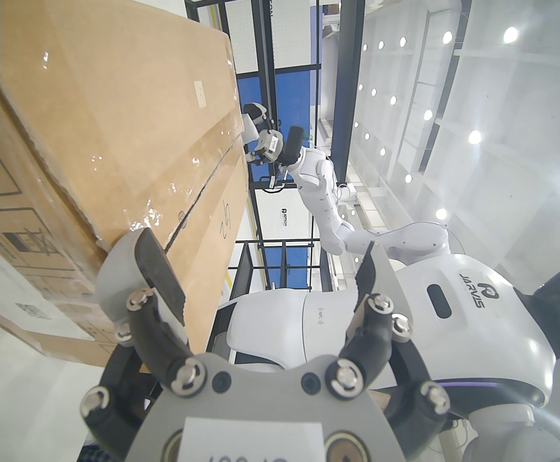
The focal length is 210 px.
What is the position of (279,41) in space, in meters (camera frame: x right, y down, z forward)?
(0.129, -2.175, 2.256)

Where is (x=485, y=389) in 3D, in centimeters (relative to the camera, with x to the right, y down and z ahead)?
(33.2, 23.6, 28.0)

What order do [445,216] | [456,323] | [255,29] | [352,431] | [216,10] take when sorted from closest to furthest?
[352,431] < [456,323] < [255,29] < [216,10] < [445,216]

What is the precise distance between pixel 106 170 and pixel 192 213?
8.0 cm

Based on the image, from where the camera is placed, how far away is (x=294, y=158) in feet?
1.46

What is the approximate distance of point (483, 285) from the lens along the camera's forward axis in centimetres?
34.1

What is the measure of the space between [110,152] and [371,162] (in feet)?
21.54

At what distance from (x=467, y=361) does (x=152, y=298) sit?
44.9 cm

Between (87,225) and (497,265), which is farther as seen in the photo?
(497,265)

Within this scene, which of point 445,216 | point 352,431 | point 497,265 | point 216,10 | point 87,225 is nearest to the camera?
point 352,431

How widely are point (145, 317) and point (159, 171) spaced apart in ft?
0.28

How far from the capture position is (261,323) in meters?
0.49

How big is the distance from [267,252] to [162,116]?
365.7cm

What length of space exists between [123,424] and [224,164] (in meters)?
0.24

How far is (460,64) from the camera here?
3.42 metres

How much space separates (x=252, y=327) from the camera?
49.5 centimetres

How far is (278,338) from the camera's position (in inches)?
17.96

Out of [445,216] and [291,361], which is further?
[445,216]

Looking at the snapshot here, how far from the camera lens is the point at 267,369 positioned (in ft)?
1.47

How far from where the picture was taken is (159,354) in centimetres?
6.6

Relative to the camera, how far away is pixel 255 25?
0.66 m

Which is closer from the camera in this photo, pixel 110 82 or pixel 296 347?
pixel 110 82

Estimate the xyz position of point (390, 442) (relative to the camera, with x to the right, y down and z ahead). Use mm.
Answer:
(29, 49, 45)
